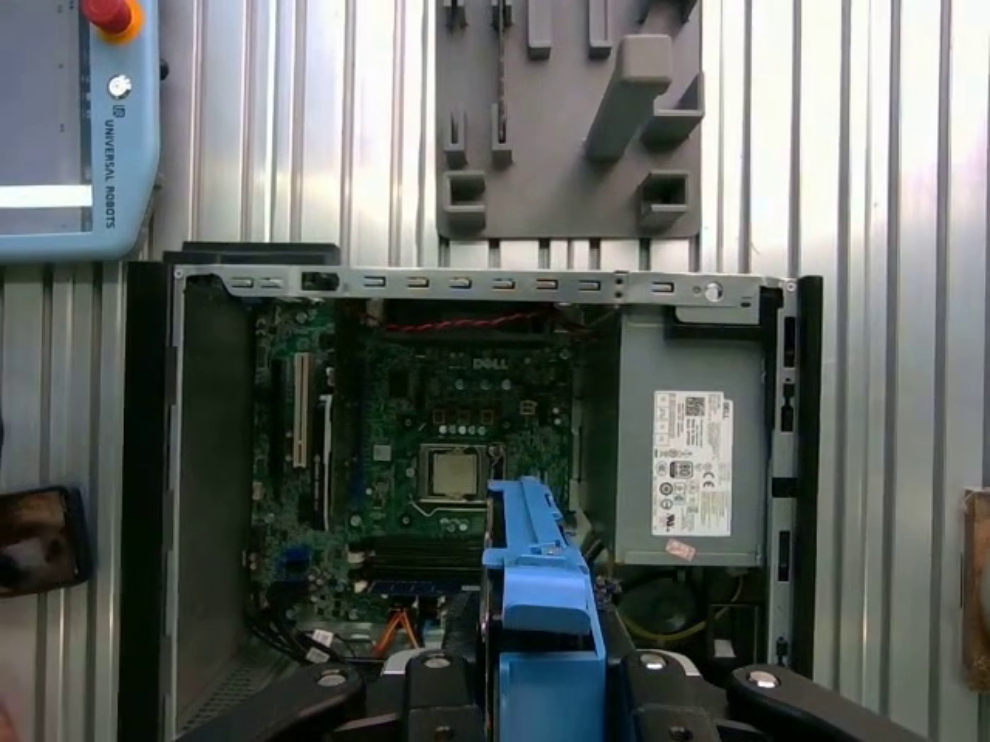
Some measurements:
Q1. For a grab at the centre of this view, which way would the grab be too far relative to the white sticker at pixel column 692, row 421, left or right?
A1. left

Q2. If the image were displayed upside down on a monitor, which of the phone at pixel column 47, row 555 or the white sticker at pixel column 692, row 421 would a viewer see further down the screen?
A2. the white sticker

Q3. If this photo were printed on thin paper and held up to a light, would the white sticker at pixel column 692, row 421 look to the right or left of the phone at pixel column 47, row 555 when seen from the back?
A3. left

